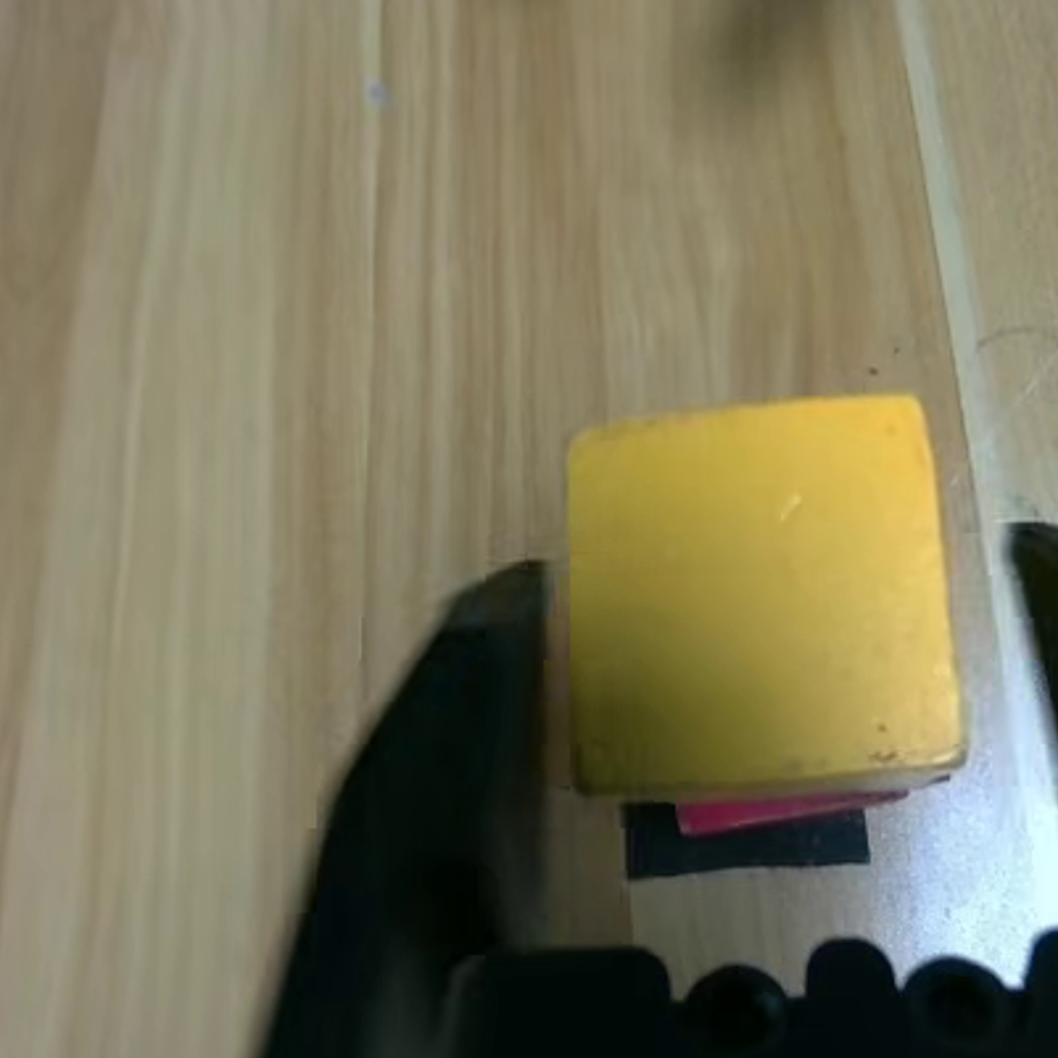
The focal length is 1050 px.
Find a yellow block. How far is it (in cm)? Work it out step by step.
Position in the image: (755, 587)
Opposite edges: (748, 406), (770, 791)
Apparent size = √((770 − 748)² + (791 − 406)²) = 386 px
Actual size ≈ 4.6 cm
Distance from the camera = focal length × actual size / apparent size = 1050 × 4.6 / 386 = 12.5 cm
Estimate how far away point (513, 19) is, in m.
0.289
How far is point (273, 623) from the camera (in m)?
0.242
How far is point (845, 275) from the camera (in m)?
0.254
